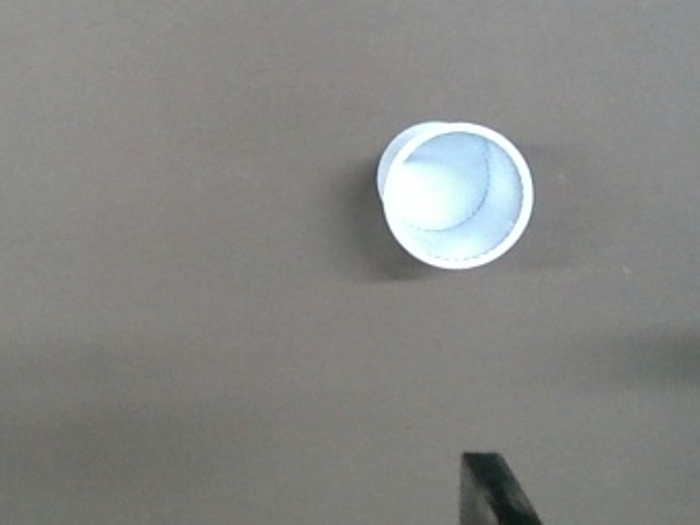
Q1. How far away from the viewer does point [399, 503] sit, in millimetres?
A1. 646 millimetres

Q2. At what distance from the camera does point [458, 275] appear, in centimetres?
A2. 60.3 centimetres

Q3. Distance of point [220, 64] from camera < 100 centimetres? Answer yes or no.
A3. yes

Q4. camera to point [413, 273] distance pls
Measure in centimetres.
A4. 60.1 centimetres

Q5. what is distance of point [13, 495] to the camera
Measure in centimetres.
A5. 62.8 centimetres

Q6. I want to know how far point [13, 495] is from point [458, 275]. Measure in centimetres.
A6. 39.4 centimetres

